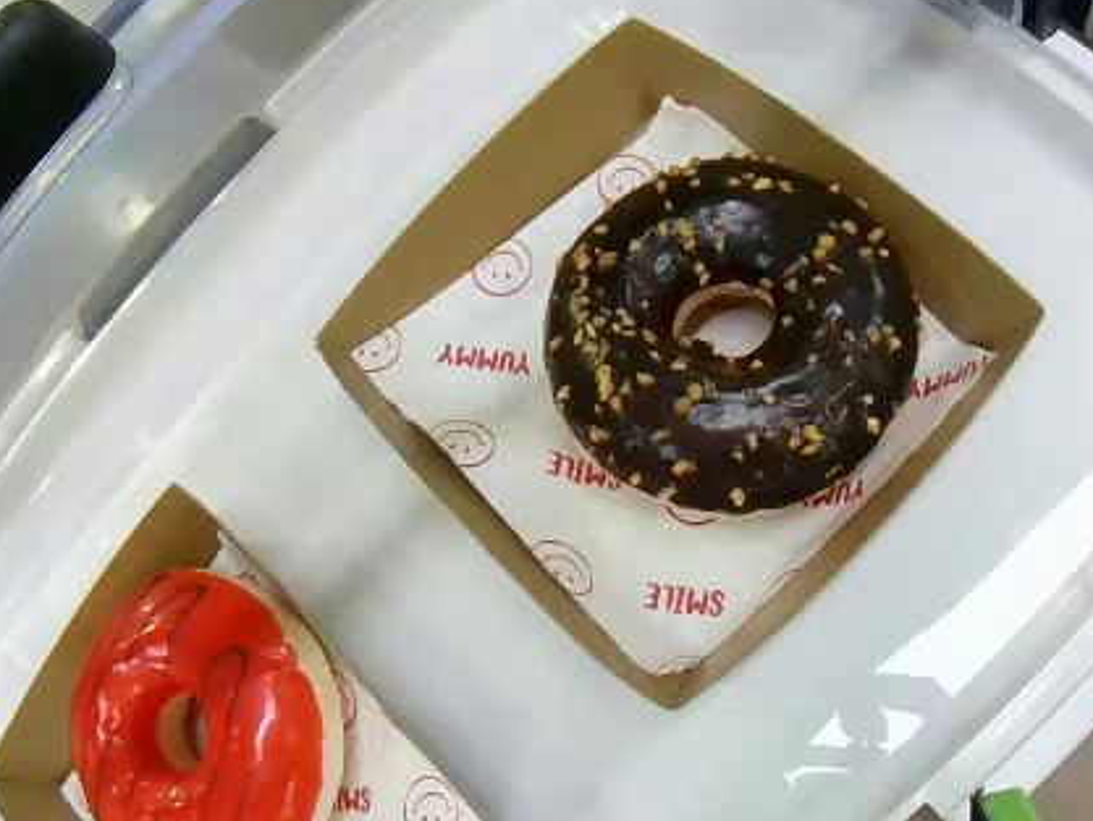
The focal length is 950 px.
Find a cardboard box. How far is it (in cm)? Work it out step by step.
Location: (596, 108)
Endpoints: (485, 549), (851, 149)
Span in pixels = sqrt((851 - 485)^2 + (549 - 149)^2) = 542 px
Physical span: about 14.3 cm
Depth = focal length * physical span / span in pixels = 950 * 14.3 / 542 = 25.1 cm
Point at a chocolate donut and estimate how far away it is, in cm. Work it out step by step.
Location: (706, 431)
Endpoints: (546, 335), (916, 335)
Span in pixels = 916 - 546 = 370 px
Physical span: about 9.1 cm
Depth = focal length * physical span / span in pixels = 950 * 9.1 / 370 = 23.4 cm
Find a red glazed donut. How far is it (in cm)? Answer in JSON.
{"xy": [216, 817], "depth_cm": 23.2}
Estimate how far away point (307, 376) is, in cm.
27.6
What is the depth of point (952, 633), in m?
0.230
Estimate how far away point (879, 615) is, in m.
0.235
